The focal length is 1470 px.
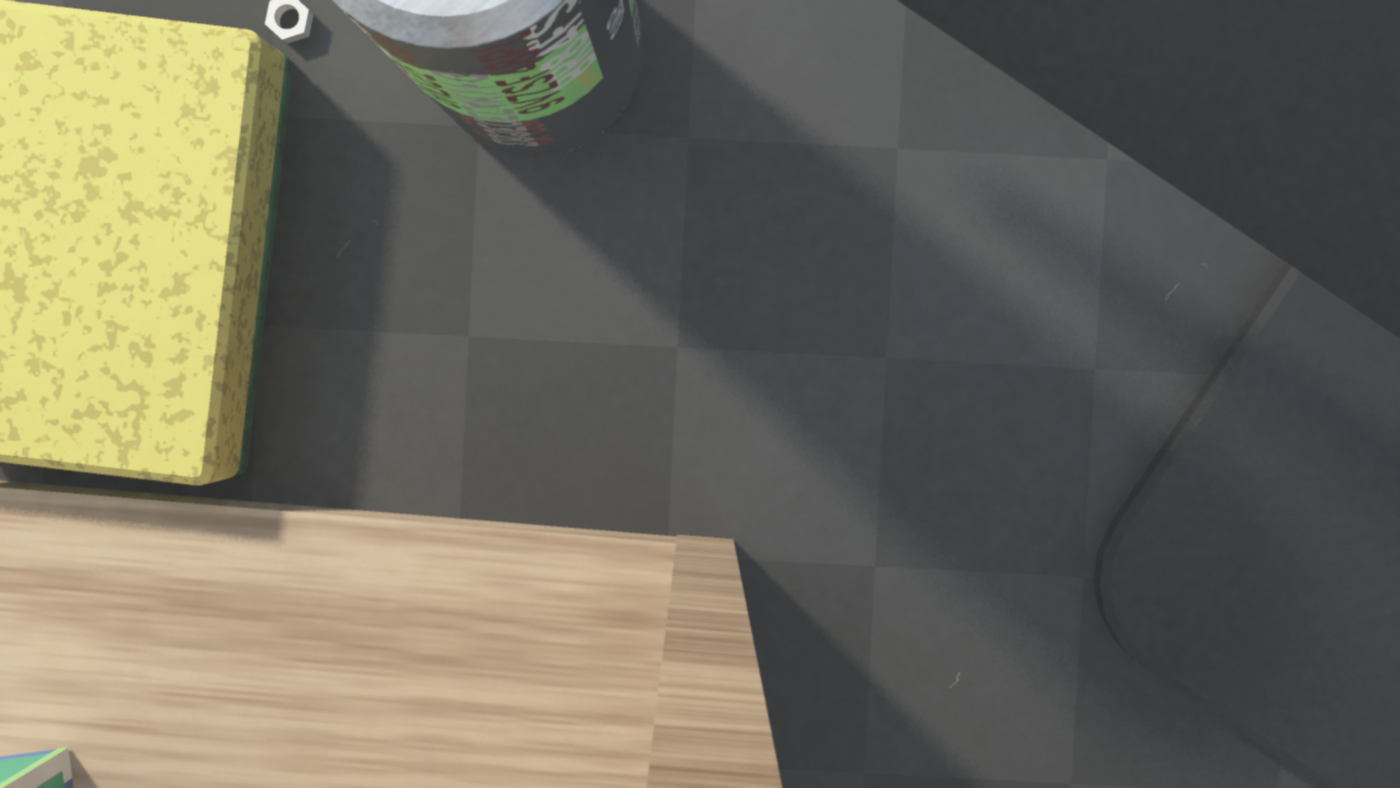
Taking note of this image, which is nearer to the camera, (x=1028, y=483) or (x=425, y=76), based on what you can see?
(x=425, y=76)

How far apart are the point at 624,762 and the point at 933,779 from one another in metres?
0.08

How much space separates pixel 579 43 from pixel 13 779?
207mm

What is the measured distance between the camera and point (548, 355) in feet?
1.20

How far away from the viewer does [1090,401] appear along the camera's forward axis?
367mm

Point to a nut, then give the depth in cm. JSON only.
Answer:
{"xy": [298, 29], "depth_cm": 35.9}

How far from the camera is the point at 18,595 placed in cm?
35.3

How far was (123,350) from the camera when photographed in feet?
1.10

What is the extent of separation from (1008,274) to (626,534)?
115 mm

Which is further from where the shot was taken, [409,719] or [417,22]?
[409,719]

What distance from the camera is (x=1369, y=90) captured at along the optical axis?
0.639 feet

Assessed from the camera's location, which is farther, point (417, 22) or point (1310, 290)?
point (1310, 290)

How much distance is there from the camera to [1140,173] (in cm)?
36.6

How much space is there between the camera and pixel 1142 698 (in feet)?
1.21

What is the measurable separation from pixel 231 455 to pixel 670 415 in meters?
0.11

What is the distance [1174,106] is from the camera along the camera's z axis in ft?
0.80

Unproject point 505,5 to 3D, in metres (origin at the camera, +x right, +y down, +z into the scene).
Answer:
(-0.031, -0.061, 0.232)

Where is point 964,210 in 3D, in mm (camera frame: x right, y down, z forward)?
(66, -46, 366)
